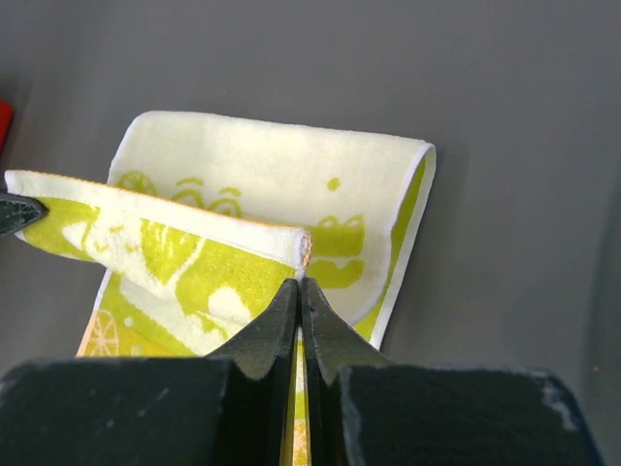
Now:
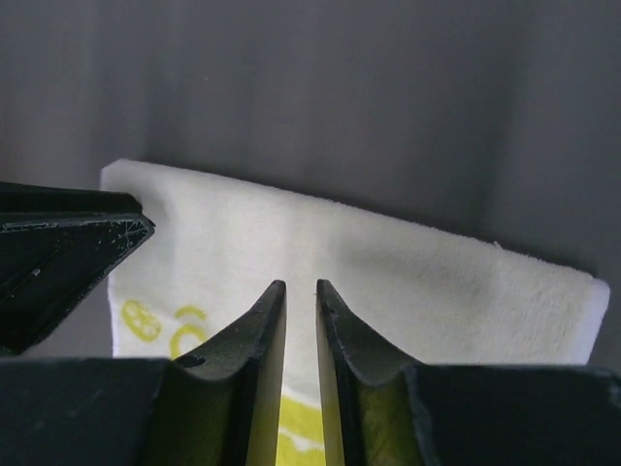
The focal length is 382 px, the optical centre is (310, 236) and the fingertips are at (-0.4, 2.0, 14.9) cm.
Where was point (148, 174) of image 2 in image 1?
[169, 115]
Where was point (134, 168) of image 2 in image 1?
[160, 113]
